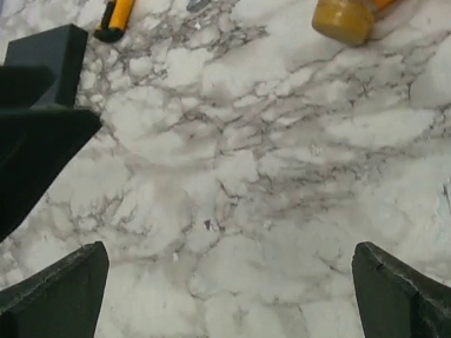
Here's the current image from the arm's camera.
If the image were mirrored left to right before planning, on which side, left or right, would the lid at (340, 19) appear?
Left
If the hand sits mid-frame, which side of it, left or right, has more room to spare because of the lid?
Left
